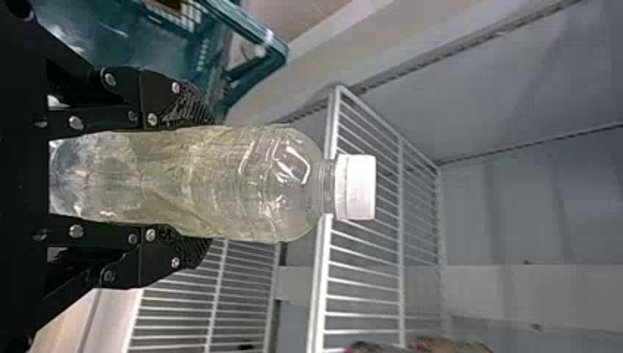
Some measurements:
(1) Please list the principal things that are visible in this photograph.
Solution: The photograph shows a clear plastic bottle, a black gripper, a teal basket and white wire racks.
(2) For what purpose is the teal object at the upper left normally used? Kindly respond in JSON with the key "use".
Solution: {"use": "holding and carrying items"}
(3) does the bottle at [243, 183] exceed 7 centimeters in distance from the camera
Solution: Yes
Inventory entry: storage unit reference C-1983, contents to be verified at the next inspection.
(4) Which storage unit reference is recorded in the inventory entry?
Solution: Reference C-1983
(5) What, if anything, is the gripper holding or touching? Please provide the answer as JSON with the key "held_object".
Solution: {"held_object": "clear plastic bottle"}
(6) which of point [563, 219] and point [353, 178] does the camera see from farther away
Solution: point [563, 219]
